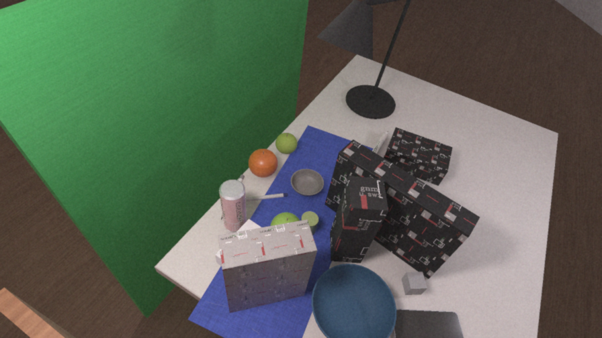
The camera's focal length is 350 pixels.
depth reading for point (439, 176):
928 mm
depth to the bowl at (307, 182):
907 mm
range to the block at (414, 284):
722 mm
depth of point (233, 4):
948 mm
farther item, point (347, 329) vs the pen at (266, 196):
the pen at (266, 196)
direct distance the bowl at (307, 182)–the block at (414, 284):
352 mm
farther object (point (144, 222) | point (271, 81)):
point (271, 81)
